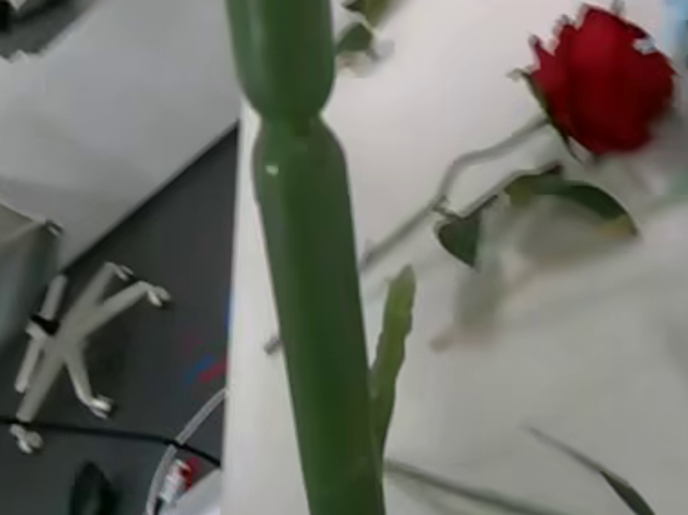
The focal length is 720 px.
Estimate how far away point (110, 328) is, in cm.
253.3
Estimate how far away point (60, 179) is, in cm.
290.0
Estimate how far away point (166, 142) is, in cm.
287.7
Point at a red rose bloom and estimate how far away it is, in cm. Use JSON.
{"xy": [603, 82], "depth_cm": 34.9}
